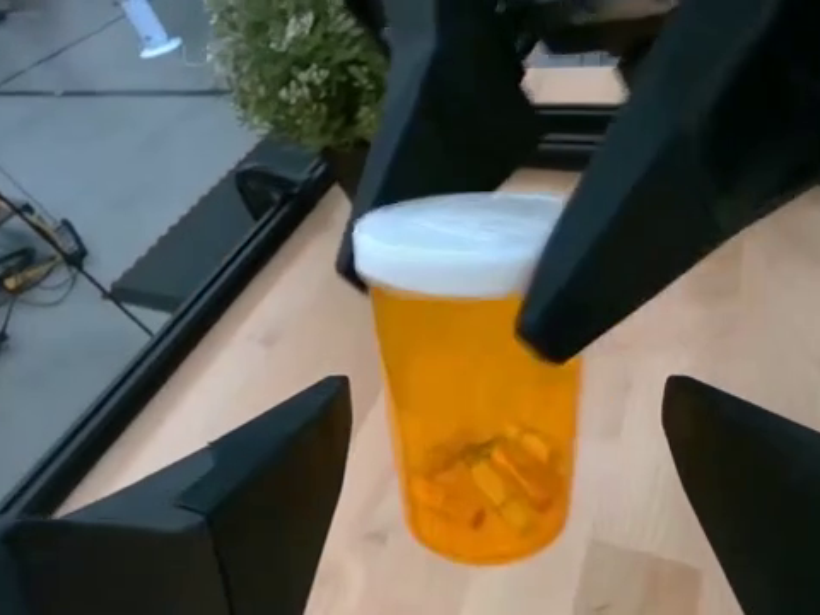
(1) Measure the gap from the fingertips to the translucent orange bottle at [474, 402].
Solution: I'd put it at 1.9 cm.
